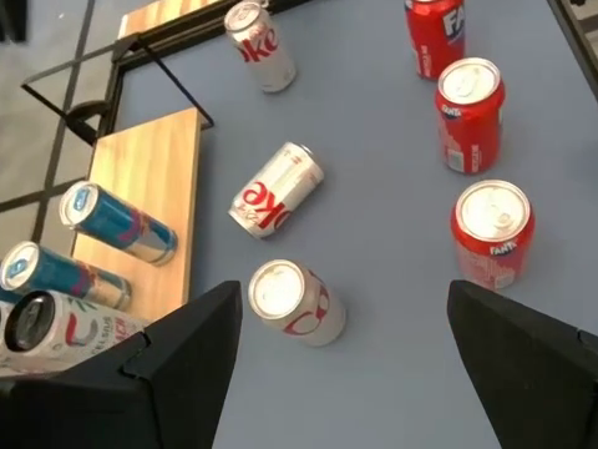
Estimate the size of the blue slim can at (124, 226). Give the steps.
True size ≈ 13.6 cm
Opposite edges: (64, 196), (174, 251)
Size in the image = sqrt((174 - 64)^2 + (251 - 196)^2) = 123 px
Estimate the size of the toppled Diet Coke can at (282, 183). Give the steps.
True size ≈ 11.9 cm
Opposite edges: (242, 226), (311, 154)
Size in the image = sqrt((311 - 242)^2 + (226 - 154)^2) = 100 px
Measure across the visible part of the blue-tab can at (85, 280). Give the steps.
True size ≈ 13.7 cm
Opposite edges: (3, 262), (131, 291)
Size in the image = sqrt((131 - 3)^2 + (291 - 262)^2) = 131 px
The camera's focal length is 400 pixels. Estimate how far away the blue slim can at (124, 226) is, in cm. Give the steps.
Distance from the camera = focal length * true size / size in the image = 400 * 13.6 / 123 = 44.2 cm
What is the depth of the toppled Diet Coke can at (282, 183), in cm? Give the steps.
Distance from the camera = focal length * true size / size in the image = 400 * 11.9 / 100 = 47.6 cm
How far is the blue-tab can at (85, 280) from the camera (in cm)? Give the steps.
Distance from the camera = focal length * true size / size in the image = 400 * 13.7 / 131 = 41.8 cm
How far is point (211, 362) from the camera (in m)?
0.081
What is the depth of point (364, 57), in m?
0.587
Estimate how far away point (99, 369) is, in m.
0.060
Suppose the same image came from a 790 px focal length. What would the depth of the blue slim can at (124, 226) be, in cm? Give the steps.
Distance from the camera = focal length * true size / size in the image = 790 * 13.6 / 123 = 87.3 cm
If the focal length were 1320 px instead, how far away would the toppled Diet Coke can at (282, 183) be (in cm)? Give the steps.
Distance from the camera = focal length * true size / size in the image = 1320 * 11.9 / 100 = 157.1 cm
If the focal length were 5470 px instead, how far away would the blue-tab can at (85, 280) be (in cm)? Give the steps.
Distance from the camera = focal length * true size / size in the image = 5470 * 13.7 / 131 = 572.1 cm
